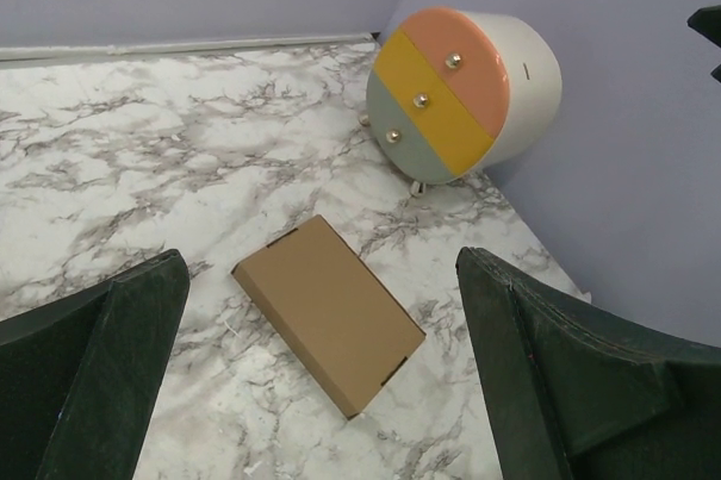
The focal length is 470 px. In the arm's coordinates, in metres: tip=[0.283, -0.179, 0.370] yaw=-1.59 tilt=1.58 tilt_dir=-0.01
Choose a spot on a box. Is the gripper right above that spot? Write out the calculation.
Box: at (331, 310)
Where the gripper would land: (159, 468)
Error right in the picture ≈ 0.142 m
Error up in the picture ≈ 0.162 m
Picture right, in the arm's axes = (cos(yaw), sin(yaw)) = (cos(-1.59), sin(-1.59)) = (-0.019, -1.000)
Picture up, in the arm's axes = (-sin(yaw), cos(yaw)) = (1.000, -0.019)
Move = error right × picture right + error up × picture up = 0.142 × (-0.019, -1.000) + 0.162 × (1.000, -0.019) = (0.159, -0.145) m
Goal = tip + move = (0.283, -0.179) + (0.159, -0.145) = (0.442, -0.324) m
Distance to move = √(0.159² + (-0.145)²) = 0.215 m
Lined up (within 0.02 m)? 0.215 ≥ 0.02, so no
